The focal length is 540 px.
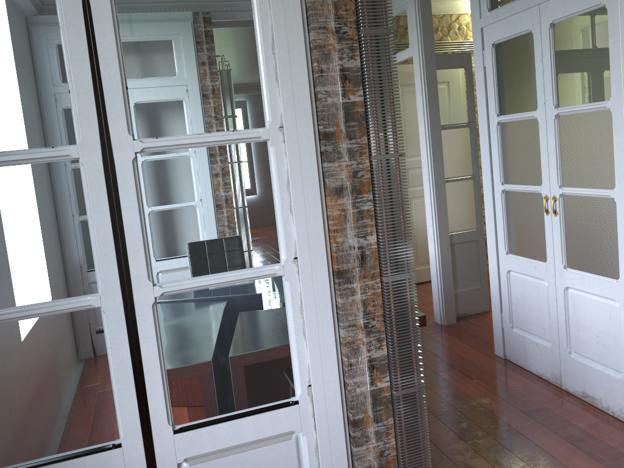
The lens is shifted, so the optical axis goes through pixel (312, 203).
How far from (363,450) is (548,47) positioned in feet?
7.46

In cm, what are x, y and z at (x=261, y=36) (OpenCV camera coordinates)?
(-16, -51, 165)

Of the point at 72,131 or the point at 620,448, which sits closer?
the point at 72,131

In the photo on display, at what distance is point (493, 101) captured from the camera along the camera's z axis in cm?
340

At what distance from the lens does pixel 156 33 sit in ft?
5.15

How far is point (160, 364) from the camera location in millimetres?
1624

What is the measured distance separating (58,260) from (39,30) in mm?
640

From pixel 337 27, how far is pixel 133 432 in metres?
1.38

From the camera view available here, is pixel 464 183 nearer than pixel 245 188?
No

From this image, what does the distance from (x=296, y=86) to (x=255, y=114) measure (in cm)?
15

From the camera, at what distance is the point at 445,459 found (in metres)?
2.58

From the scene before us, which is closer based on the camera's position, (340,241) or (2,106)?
(2,106)

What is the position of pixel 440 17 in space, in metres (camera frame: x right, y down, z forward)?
(1.34, -1.94, 5.62)

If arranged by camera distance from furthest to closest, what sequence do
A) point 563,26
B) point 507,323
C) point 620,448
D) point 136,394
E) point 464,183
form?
point 464,183 → point 507,323 → point 563,26 → point 620,448 → point 136,394

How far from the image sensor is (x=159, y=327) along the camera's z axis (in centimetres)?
163

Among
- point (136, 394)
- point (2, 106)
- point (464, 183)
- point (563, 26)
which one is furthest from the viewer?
point (464, 183)

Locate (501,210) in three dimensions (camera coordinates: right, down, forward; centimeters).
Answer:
(122, 4, 346)

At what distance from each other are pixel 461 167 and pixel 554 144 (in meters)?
1.52

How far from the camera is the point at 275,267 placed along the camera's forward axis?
171cm

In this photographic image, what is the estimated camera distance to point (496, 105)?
3392mm

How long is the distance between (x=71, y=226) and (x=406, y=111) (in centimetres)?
445

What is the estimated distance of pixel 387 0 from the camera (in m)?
1.71

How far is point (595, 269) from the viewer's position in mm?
2801
